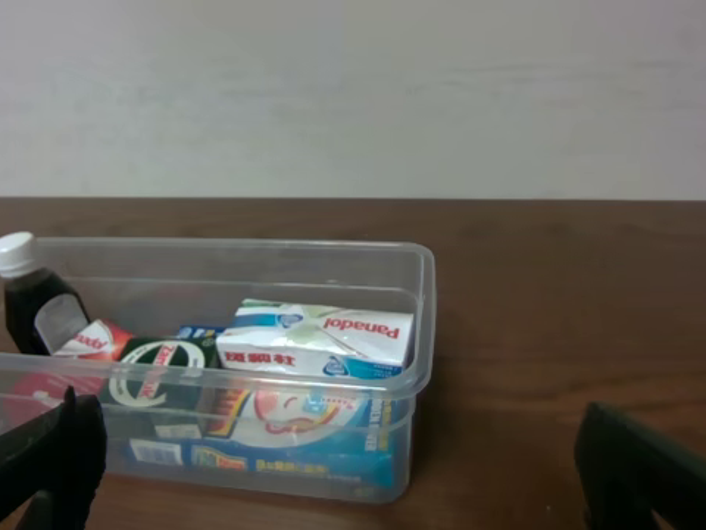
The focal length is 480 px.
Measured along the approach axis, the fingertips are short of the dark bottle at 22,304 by 21.2 cm.
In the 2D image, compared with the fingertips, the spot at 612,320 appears higher.
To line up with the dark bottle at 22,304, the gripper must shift left.
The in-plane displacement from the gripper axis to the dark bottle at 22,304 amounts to 22.1 cm to the left and 9.0 cm down.
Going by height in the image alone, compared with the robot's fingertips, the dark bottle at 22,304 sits higher.
